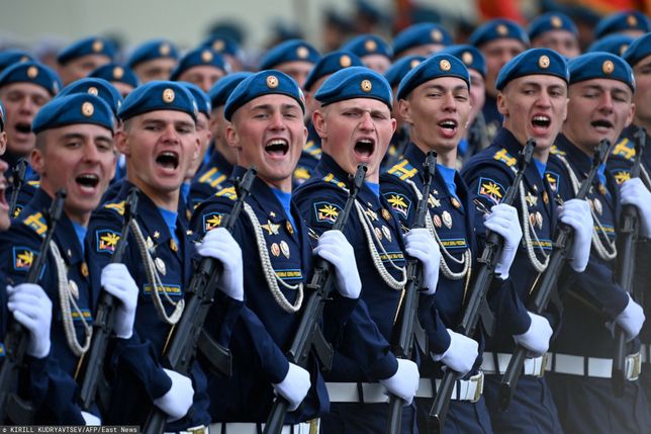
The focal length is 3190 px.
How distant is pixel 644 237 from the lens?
69.1 feet

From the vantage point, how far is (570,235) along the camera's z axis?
63.9ft

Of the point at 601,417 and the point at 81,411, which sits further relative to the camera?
the point at 601,417

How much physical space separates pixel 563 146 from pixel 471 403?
3238 millimetres

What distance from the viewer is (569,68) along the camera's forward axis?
2128 cm

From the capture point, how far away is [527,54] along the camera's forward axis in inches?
798

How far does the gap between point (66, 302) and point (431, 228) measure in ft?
14.5

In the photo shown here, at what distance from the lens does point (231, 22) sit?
5294 cm

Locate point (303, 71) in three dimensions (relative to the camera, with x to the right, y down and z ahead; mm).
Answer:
(-179, -1198, 26234)

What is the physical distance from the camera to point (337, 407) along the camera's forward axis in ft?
56.2

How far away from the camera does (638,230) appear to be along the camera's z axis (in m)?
20.8

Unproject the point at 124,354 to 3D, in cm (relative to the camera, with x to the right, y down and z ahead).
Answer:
(-93, 63, 1472)

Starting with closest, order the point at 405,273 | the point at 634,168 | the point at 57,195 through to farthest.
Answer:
the point at 57,195
the point at 405,273
the point at 634,168

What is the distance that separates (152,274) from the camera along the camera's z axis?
15320 mm

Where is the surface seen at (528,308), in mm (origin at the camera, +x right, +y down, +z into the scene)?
(1238, 556, 19469)

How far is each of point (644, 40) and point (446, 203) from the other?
15.4 feet

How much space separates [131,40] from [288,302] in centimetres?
3789

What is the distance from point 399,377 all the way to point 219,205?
1.38m

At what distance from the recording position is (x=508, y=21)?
28875mm

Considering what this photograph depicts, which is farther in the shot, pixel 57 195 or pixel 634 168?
pixel 634 168

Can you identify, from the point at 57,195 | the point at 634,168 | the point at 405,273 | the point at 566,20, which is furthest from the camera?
the point at 566,20

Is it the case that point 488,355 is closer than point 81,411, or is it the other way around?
point 81,411

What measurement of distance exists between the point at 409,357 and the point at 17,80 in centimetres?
589
